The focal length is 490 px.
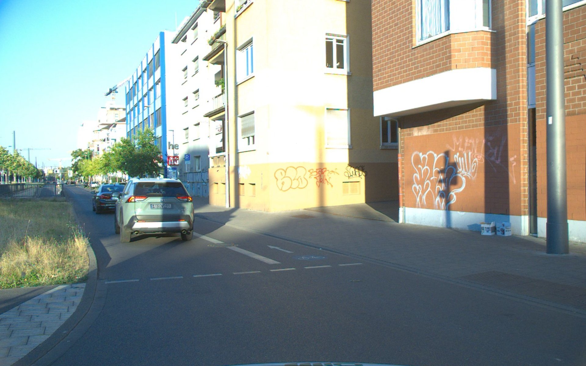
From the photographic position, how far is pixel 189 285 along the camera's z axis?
24.1 ft

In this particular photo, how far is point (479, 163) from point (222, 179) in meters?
18.0

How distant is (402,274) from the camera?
8.15 m

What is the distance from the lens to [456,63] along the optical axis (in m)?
12.5

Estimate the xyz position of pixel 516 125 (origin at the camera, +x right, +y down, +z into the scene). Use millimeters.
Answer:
(5330, -1269, 11983)

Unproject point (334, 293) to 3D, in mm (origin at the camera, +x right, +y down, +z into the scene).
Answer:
(505, 1498, 6825)

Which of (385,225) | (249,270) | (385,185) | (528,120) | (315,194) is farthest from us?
(385,185)

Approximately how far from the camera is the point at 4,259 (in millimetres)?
8664

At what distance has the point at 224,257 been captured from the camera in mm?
10184

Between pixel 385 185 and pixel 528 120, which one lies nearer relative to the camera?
pixel 528 120

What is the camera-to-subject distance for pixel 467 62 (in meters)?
12.4

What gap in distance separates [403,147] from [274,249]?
6496mm

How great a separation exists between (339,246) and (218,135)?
28168 mm

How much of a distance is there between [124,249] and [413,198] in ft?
28.8

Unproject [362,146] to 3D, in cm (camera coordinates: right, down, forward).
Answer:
(317, -157, 2405)

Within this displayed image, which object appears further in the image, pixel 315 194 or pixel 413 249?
pixel 315 194

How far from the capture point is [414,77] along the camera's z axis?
13.9 meters

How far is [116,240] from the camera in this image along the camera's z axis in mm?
13055

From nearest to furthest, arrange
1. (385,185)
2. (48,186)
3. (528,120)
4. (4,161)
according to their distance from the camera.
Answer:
1. (528,120)
2. (385,185)
3. (48,186)
4. (4,161)

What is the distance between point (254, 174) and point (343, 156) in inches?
173

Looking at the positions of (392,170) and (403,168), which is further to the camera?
(392,170)

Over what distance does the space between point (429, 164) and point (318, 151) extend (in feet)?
28.7

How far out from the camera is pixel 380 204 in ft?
72.3
